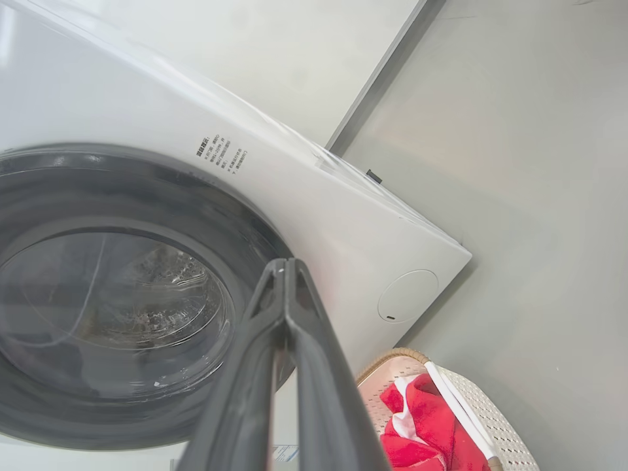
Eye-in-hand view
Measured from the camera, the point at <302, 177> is 40.2 centimetres away.
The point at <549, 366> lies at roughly 40.9 centimetres from the camera.
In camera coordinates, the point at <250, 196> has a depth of 39.0 centimetres.
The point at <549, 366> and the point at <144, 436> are 60.9 centimetres apart.
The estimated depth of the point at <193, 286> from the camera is 46.5 centimetres.
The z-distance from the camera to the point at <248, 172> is 37.8 centimetres.
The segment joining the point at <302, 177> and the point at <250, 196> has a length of 6.8 centimetres.
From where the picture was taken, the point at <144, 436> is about 48.5 centimetres away.
